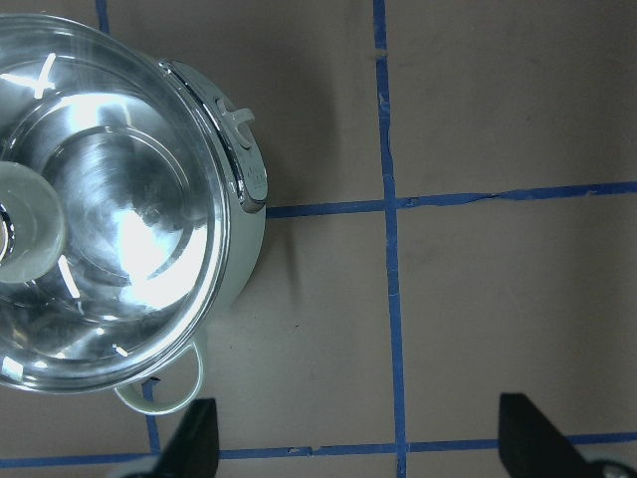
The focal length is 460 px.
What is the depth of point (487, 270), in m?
0.422
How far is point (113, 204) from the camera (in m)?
0.378
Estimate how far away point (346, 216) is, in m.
0.421
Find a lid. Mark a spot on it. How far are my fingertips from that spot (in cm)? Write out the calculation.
Where the fingertips would meet: pixel (354, 405), depth: about 16.0 cm
Lid: pixel (113, 209), depth: about 37.9 cm
Forward = object depth - fingertip depth = 37.9 - 16.0 = 21.9 cm
Right of the fingertips: about -18.1 cm
Down from the fingertips: about -8.2 cm
Straight-line distance = sqrt(forward^2 + right^2 + down^2) = sqrt(21.9^2 + (-18.1)^2 + (-8.2)^2) = 29.6 cm
